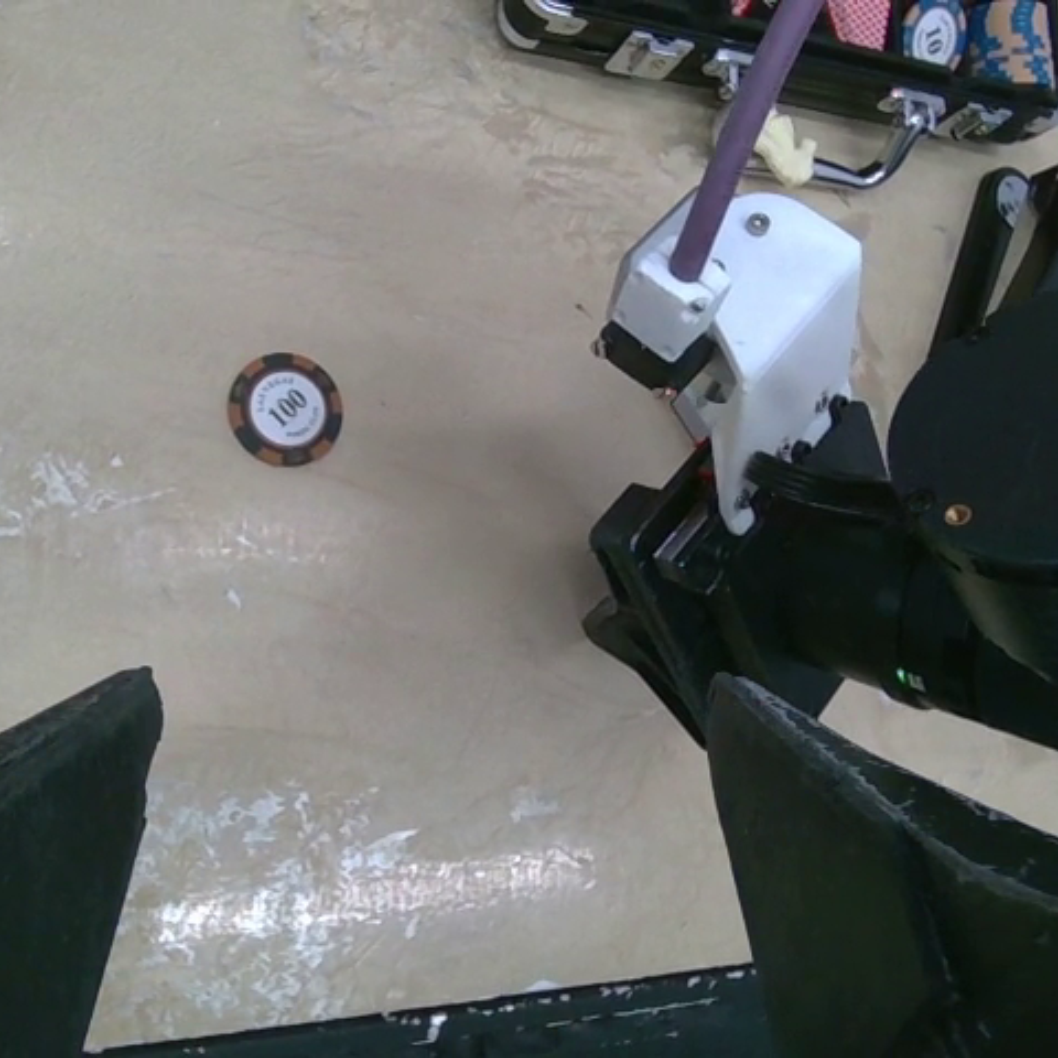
To grasp the round brown-and-black poker chip, what opening width is needed? Report lengths in cm. Just the number.
4.0
